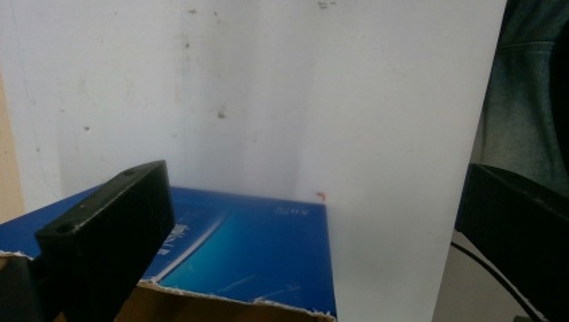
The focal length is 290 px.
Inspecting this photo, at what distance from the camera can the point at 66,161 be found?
0.337 meters

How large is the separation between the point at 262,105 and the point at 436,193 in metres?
0.204

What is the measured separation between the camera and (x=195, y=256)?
0.672ft

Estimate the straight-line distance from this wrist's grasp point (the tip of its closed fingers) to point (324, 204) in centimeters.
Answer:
21.0

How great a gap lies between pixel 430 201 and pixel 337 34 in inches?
7.73

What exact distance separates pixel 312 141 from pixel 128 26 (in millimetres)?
220

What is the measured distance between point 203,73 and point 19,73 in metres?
0.206

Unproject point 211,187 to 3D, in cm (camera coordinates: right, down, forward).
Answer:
(-8.2, 2.9, 32.6)

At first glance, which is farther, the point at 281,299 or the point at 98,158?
the point at 98,158

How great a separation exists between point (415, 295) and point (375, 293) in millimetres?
46

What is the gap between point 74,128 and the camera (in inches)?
12.80

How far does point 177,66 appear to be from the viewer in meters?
0.297

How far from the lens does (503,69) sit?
1.269 feet

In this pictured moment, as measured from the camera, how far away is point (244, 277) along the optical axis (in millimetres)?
187

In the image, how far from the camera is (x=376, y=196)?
31.1 centimetres

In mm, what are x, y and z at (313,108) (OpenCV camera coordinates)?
(29, -54, 295)

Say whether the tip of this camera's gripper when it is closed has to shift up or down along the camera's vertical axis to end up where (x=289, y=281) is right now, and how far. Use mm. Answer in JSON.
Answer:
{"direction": "down", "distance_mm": 70}

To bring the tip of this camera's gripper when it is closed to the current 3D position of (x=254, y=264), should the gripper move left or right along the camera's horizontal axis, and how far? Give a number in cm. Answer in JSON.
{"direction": "left", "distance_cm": 3.1}

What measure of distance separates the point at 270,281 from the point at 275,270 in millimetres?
13

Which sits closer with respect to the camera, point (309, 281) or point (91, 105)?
point (309, 281)

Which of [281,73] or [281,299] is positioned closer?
[281,299]

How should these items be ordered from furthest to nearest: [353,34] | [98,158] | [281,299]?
[98,158] > [353,34] > [281,299]

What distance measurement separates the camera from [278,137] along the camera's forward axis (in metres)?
0.305

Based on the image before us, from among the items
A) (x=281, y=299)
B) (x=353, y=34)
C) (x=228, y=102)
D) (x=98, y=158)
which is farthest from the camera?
(x=98, y=158)

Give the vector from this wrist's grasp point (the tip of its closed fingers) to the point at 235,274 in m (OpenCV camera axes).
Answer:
(-0.042, 0.066, 0.076)

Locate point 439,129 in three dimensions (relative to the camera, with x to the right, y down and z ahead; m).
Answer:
(0.154, -0.032, 0.288)

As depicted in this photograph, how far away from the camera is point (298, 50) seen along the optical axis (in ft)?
0.928
